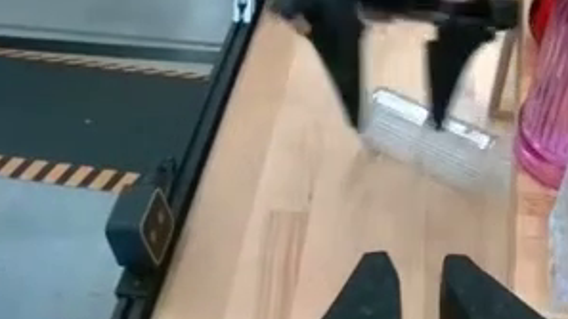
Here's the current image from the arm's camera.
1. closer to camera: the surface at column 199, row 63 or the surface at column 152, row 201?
surface at column 152, row 201
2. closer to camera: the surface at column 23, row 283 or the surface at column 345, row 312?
surface at column 345, row 312
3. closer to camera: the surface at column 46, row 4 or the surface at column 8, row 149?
surface at column 8, row 149
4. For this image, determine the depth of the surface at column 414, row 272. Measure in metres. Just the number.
0.09
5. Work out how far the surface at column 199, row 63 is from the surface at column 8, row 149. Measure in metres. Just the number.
0.61
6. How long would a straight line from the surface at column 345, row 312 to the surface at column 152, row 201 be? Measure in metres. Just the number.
0.38
